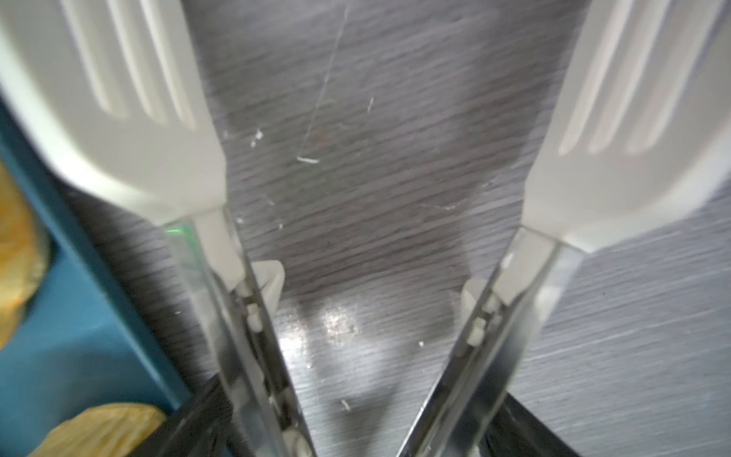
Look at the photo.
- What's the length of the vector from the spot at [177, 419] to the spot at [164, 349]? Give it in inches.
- 2.2 inches
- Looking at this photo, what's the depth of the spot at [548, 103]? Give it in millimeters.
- 89 millimeters
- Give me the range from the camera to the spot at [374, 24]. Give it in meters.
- 0.080 meters
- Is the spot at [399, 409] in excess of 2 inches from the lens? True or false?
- true
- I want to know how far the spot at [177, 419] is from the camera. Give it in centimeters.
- 5.9 centimeters
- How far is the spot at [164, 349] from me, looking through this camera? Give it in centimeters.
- 10.2 centimeters
